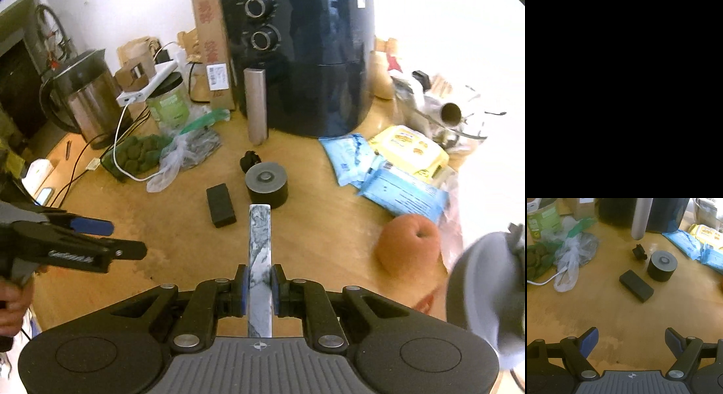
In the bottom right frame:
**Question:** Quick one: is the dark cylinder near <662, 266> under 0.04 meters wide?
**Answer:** no

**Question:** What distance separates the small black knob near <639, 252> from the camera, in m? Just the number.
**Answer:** 0.31

